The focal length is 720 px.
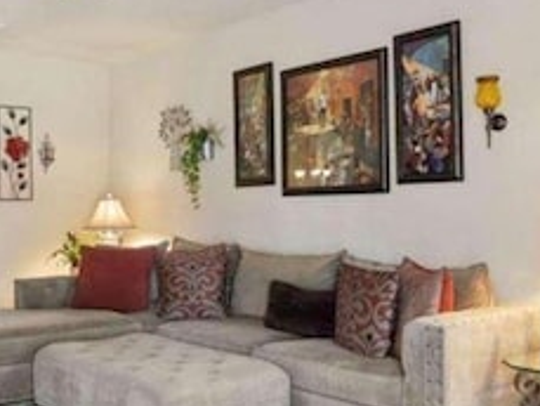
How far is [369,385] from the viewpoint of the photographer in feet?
10.9

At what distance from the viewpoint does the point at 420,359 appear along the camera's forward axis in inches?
122

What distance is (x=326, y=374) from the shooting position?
348 cm

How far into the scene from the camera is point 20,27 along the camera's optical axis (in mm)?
5208

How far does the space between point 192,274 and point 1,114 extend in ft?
7.87

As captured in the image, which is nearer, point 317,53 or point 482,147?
point 482,147

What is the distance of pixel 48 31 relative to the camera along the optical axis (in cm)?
537

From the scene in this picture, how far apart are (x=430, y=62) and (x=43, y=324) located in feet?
9.02

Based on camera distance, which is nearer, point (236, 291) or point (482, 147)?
point (482, 147)

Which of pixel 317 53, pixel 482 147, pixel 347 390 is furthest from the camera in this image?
pixel 317 53

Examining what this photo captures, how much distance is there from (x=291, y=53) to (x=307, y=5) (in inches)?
12.9

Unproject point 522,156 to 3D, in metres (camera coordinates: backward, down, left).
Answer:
(-3.88, -0.23, -1.25)

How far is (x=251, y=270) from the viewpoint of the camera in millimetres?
4843

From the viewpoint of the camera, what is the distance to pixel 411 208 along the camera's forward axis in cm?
432

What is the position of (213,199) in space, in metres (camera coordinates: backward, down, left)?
(-5.56, -0.03, 0.47)

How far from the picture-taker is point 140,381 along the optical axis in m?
3.23

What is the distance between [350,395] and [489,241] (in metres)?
1.20

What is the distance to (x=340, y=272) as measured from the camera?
409 cm

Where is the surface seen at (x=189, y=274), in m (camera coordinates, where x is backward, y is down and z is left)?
(-4.83, 0.49, 0.56)

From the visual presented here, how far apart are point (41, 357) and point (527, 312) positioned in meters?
2.47

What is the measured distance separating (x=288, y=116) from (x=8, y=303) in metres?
2.89

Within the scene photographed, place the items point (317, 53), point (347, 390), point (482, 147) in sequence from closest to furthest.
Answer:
point (347, 390) < point (482, 147) < point (317, 53)
